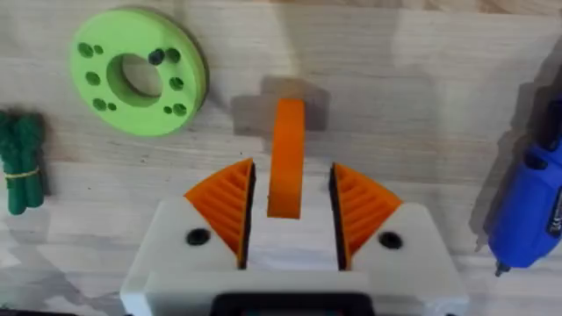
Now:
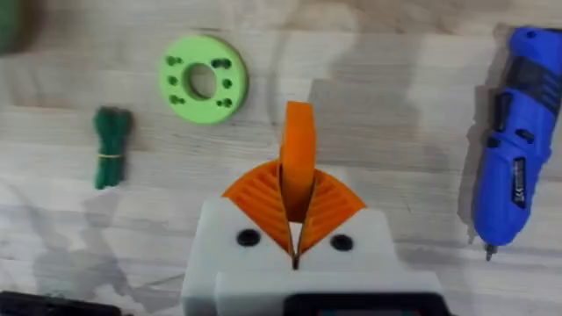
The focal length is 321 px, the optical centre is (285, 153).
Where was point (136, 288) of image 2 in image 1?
[94, 298]
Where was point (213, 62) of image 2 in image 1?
[152, 54]
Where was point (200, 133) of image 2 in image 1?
[146, 140]
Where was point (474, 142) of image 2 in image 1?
[505, 151]
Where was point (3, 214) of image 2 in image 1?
out of view
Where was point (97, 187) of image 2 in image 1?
[13, 213]
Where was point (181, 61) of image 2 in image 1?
[102, 51]
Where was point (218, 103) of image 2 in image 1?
[165, 109]
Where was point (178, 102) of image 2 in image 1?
[107, 108]
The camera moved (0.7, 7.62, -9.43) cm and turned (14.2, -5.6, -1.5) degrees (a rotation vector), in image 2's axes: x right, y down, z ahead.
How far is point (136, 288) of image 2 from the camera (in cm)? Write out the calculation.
Match in image 1: (94, 298)
Lens distortion: small
Corrected for the turn = (94, 298) rotated by (-14.2, 5.6, 1.5) degrees = (104, 390)
Disparity in y = 390 - 288 = 102 px
Pixels from centre = 390 - 153 = 237 px
Depth = (focal length * move down - pixels from centre * move ahead) / disparity = (321 * 7.62 - 237 * (-9.43)) / 102 = (2446.02 - (-2234.91)) / 102 = 4680.93 / 102 = 45.9 cm
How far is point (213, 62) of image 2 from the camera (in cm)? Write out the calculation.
Match in image 1: (152, 54)
Lens distortion: small
Corrected for the turn = (152, 54) rotated by (-14.2, 5.6, 1.5) degrees = (194, 136)
Disparity in y = 136 - 62 = 74 px
Pixels from centre = 136 - 153 = -17 px
Depth = (focal length * move down - pixels from centre * move ahead) / disparity = (321 * 7.62 - (-17) * (-9.43)) / 74 = (2446.02 - 160.31) / 74 = 2285.71 / 74 = 30.9 cm
